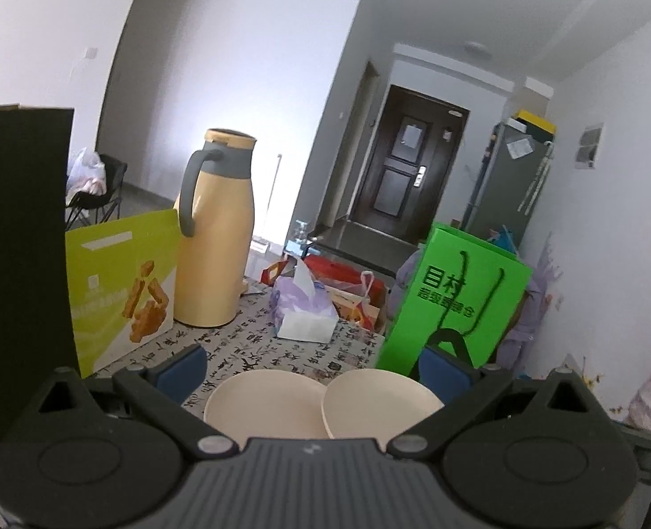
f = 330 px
In this image, the depth of the surface at (247, 122) is roughly 2.88 metres.
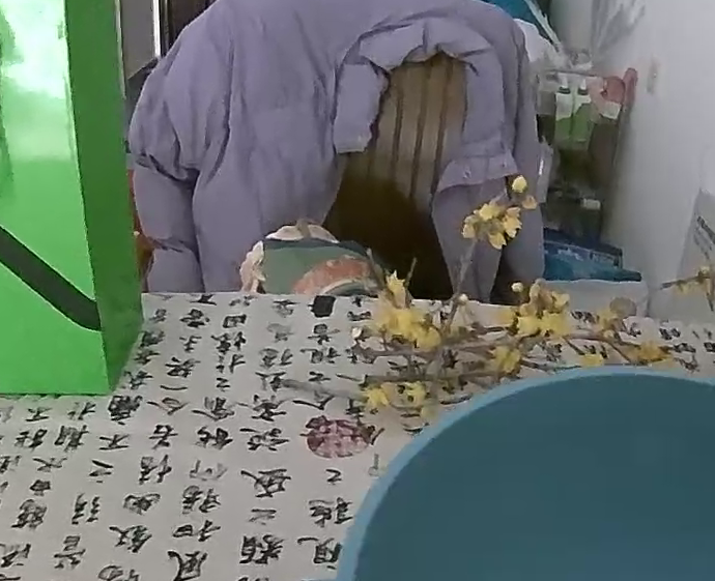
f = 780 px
In this image, the depth of the surface at (152, 216) is roughly 1.21 metres.
